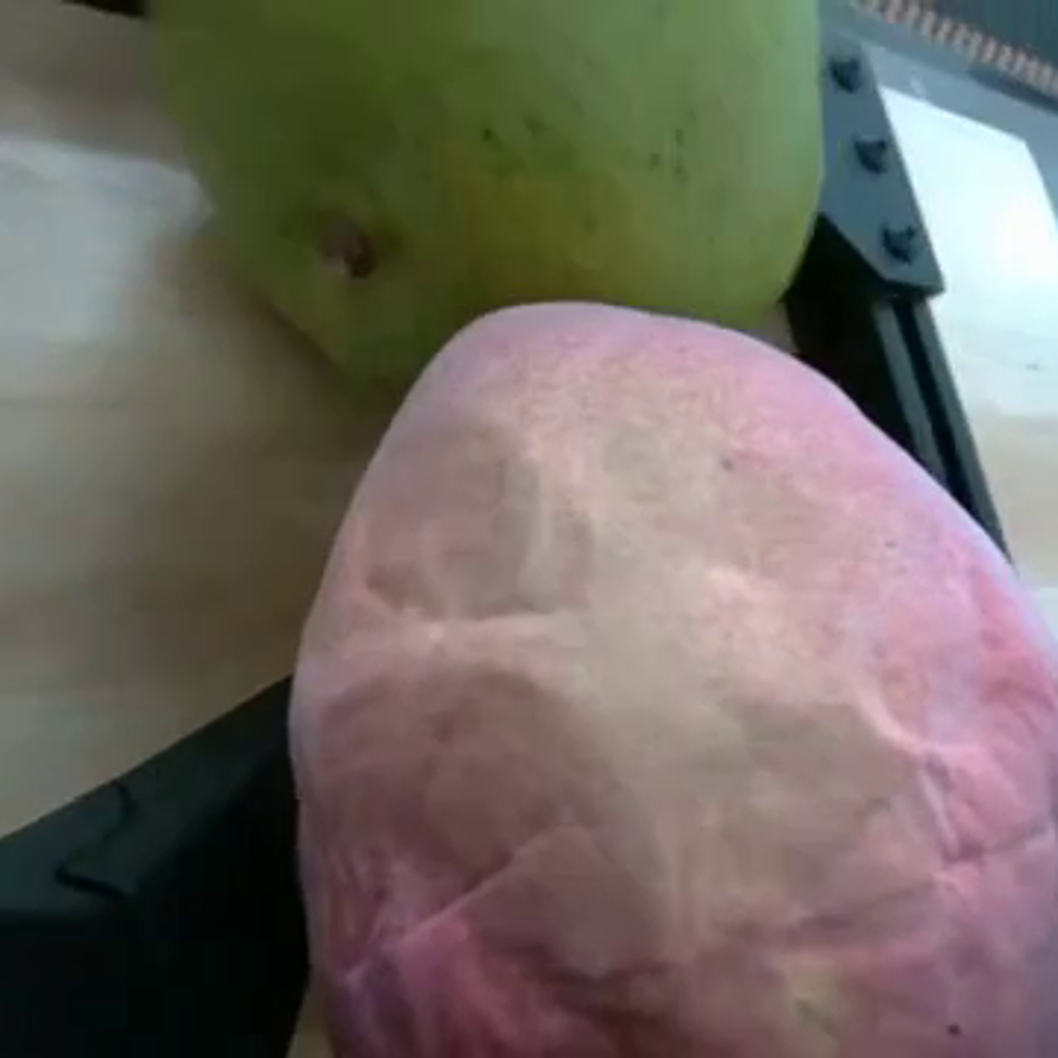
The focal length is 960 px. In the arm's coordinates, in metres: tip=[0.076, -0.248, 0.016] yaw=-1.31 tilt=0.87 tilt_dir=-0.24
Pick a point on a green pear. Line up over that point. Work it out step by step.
Green pear: pixel (474, 157)
Going straight down, the gripper lands at: (665, 691)
Gap right in the picture ≈ -0.032 m
Gap up in the picture ≈ 0.051 m
Picture right, in the arm's axes = (cos(yaw), sin(yaw)) = (cos(-1.31), sin(-1.31)) = (0.258, -0.966)
Picture up, in the arm's axes = (-sin(yaw), cos(yaw)) = (0.966, 0.258)
Move = gap right · picture right + gap up · picture up = -0.032 · (0.258, -0.966) + 0.051 · (0.966, 0.258) = (0.041, 0.044) m
Goal = tip + move = (0.076, -0.248) + (0.041, 0.044) = (0.117, -0.204) m
Distance to move = √(0.041² + 0.044²) = 0.060 m
Lined up before the move (within 0.02 m)? 0.060 ≥ 0.02, so no
